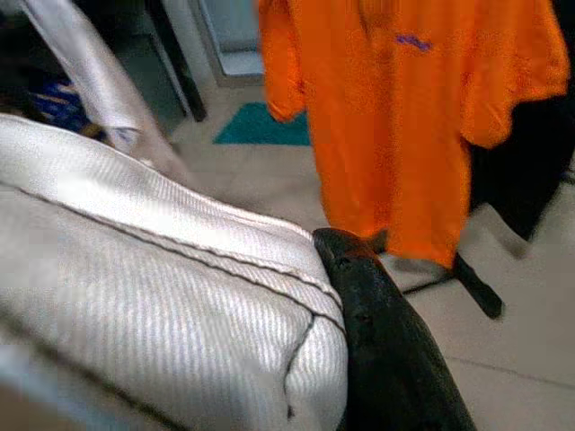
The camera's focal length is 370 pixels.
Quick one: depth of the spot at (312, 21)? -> 53.0 centimetres.
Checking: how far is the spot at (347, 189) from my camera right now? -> 70.3 centimetres.
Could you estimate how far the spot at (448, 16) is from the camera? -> 43.2 centimetres.
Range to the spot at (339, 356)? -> 5.9 centimetres.
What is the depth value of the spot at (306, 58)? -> 56.6 centimetres.
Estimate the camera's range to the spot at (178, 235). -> 7.2 centimetres.
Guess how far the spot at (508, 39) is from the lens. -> 41.6 centimetres.
